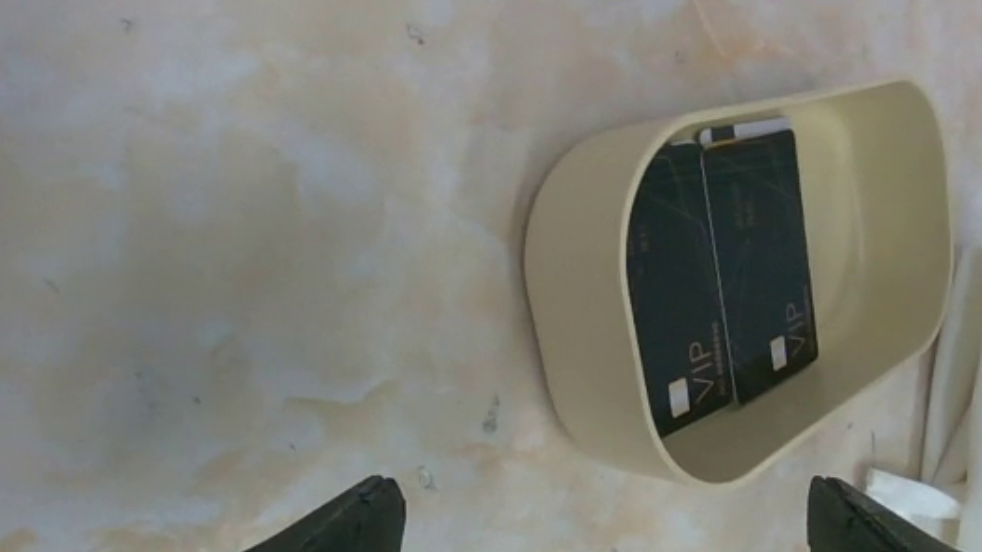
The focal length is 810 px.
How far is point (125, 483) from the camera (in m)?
0.158
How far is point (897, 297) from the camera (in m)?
0.328
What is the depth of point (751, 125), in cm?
27.3
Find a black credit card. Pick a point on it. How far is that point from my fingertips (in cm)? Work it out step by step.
Where the fingertips would meet: pixel (602, 498), depth ~ 14.9 cm
Black credit card: pixel (750, 168), depth ~ 26.9 cm
Forward = object depth - fingertip depth = 26.9 - 14.9 = 12.0 cm
Right of the fingertips ~ 4.9 cm
Down from the fingertips ~ -9.4 cm
Straight-line distance = sqrt(forward**2 + right**2 + down**2) = sqrt(12.0**2 + 4.9**2 + (-9.4)**2) = 16.0 cm
